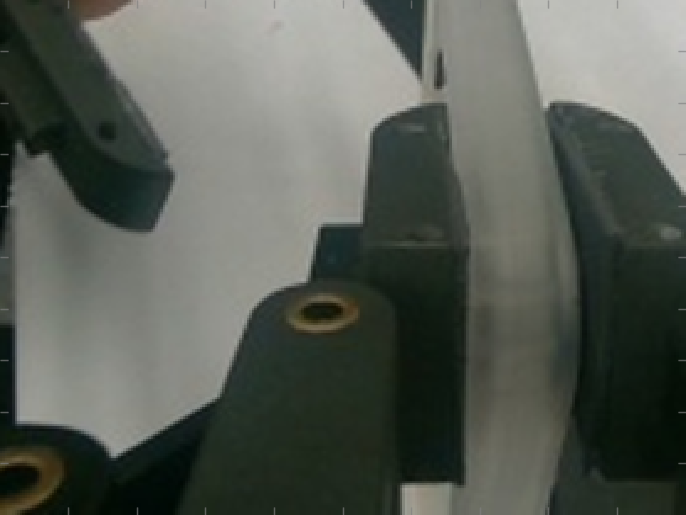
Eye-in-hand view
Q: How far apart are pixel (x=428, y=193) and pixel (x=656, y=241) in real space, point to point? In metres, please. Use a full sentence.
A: The distance separating pixel (x=428, y=193) and pixel (x=656, y=241) is roughly 0.022 metres.
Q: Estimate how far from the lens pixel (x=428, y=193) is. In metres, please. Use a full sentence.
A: The distance between the lens and pixel (x=428, y=193) is 0.085 metres.
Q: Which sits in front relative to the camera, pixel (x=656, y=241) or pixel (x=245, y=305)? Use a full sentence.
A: From the camera's viewpoint, the closer of pixel (x=656, y=241) and pixel (x=245, y=305) is pixel (x=656, y=241).
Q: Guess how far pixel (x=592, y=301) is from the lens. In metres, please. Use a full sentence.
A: Pixel (x=592, y=301) sits 0.081 metres from the camera.
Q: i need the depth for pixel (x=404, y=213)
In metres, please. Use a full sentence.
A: The photo places pixel (x=404, y=213) at a depth of 0.082 metres.
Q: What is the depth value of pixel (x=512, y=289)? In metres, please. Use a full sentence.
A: The distance from the camera to pixel (x=512, y=289) is 0.083 metres.
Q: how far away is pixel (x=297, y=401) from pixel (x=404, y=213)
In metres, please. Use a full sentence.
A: Pixel (x=404, y=213) and pixel (x=297, y=401) are 0.024 metres apart.
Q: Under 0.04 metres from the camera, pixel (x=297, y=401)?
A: No.
